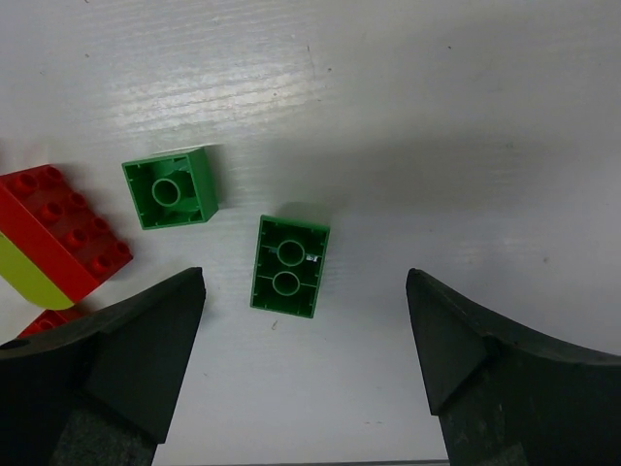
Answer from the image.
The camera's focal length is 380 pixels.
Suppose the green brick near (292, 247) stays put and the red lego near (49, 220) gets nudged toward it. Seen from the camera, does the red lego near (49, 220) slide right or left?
Right.

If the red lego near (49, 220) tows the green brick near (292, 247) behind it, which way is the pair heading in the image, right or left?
Left.

